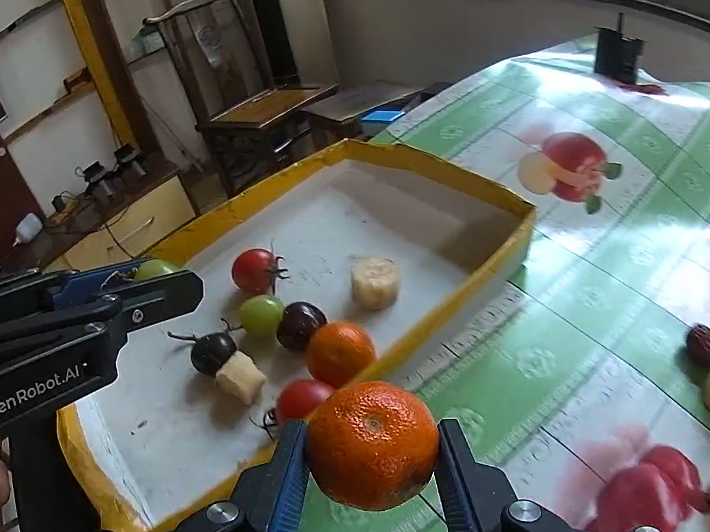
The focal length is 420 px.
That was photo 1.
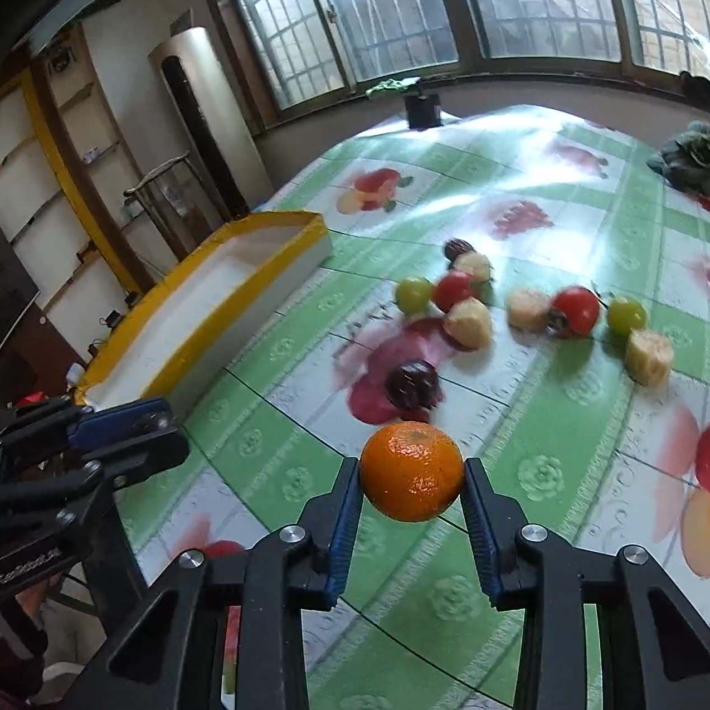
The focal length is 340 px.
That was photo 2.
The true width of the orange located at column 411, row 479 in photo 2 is thirty-four millimetres.
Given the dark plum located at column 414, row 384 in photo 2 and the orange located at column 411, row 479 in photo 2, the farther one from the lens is the dark plum.
